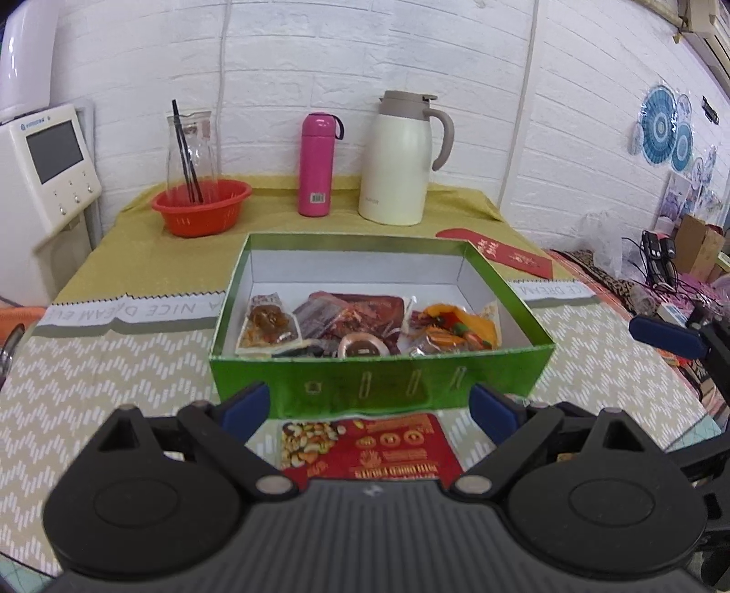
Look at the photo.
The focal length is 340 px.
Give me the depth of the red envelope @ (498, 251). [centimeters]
About 59.3 cm from the camera.
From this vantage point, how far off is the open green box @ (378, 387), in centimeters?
24.6 cm, roughly.
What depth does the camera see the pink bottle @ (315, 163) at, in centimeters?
58.0 cm from the camera.
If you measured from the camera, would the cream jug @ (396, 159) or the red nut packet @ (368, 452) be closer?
The nearer one is the red nut packet.
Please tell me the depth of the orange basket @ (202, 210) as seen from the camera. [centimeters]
Depth: 45.8 cm.
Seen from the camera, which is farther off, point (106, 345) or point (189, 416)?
The more distant is point (106, 345).
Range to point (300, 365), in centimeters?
I'd estimate 22.0 cm.
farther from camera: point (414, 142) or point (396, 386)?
I think point (414, 142).
